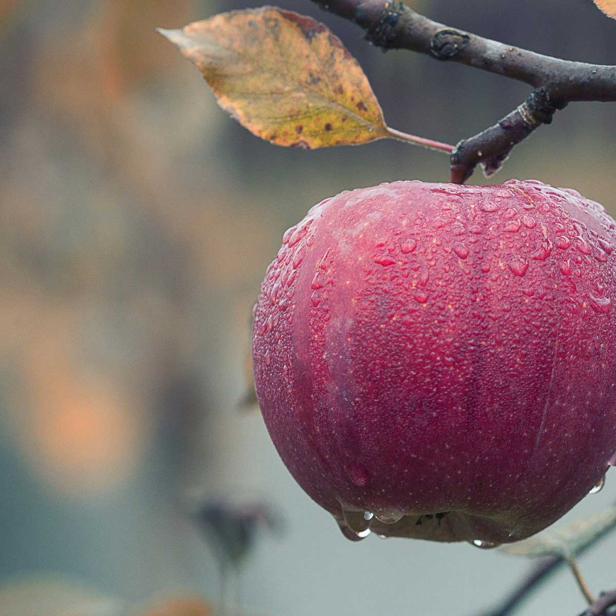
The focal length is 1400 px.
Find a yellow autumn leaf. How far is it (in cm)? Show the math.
Position in the image: (284, 78)
Edges: (159, 31), (396, 135)
Size in pixels = sqrt((396 - 159)^2 + (135 - 31)^2) = 259 px
Physical size: about 5.2 cm
Depth = focal length * physical size / size in pixels = 1400 * 5.2 / 259 = 28.1 cm
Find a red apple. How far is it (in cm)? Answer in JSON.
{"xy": [451, 355], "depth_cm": 26.3}
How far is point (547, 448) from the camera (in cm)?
26.8
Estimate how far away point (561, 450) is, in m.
0.269
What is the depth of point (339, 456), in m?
0.273
